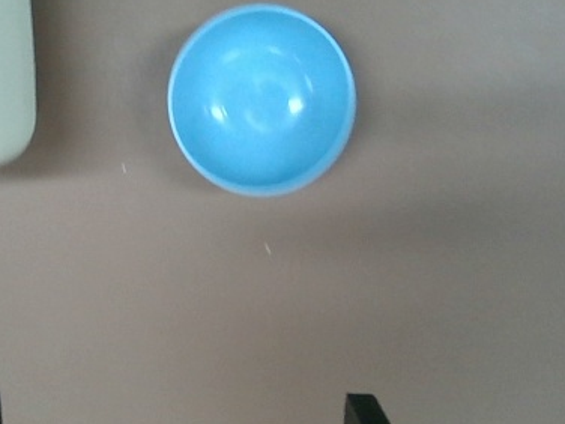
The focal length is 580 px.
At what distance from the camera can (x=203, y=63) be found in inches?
17.29

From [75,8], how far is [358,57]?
23.0 cm

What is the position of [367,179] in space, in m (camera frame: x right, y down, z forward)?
(0.070, -0.027, 0.501)

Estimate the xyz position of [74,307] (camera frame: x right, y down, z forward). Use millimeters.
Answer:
(-185, 85, 500)

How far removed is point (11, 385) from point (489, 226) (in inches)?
17.67

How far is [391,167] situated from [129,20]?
246 millimetres

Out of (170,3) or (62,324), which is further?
(62,324)

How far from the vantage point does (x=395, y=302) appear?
526 millimetres

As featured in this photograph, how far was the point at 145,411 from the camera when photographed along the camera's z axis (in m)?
0.528

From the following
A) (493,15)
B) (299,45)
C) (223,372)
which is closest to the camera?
(299,45)

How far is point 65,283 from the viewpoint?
0.495 metres

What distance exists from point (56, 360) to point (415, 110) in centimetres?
38.2

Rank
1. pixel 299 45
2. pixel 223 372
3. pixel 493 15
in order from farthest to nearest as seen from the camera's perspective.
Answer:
1. pixel 223 372
2. pixel 493 15
3. pixel 299 45

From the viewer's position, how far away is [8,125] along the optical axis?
0.380 m

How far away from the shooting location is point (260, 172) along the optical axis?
460 millimetres

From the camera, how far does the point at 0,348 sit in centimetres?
50.2

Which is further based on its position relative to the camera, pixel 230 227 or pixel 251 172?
pixel 230 227

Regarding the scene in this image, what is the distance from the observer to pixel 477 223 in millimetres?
517

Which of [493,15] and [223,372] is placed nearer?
[493,15]

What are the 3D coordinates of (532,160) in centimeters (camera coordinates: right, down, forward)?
(20.5, -4.3, 50.9)

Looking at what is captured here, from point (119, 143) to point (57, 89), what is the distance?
0.067m

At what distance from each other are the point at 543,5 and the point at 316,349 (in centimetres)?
33.7

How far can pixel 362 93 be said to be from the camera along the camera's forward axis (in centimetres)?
48.6
